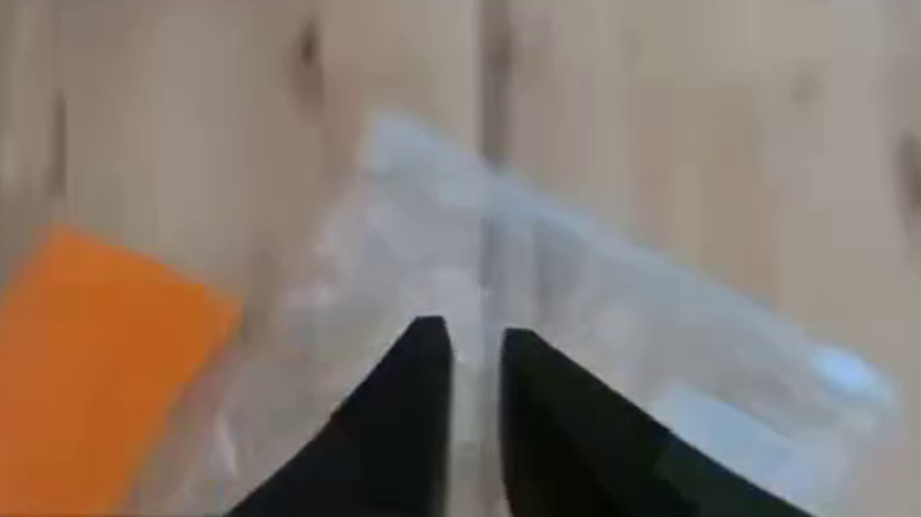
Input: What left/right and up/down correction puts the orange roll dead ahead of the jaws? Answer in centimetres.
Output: left by 8.8, down by 4.3
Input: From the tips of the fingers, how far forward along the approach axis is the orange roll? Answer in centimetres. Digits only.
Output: 4.8
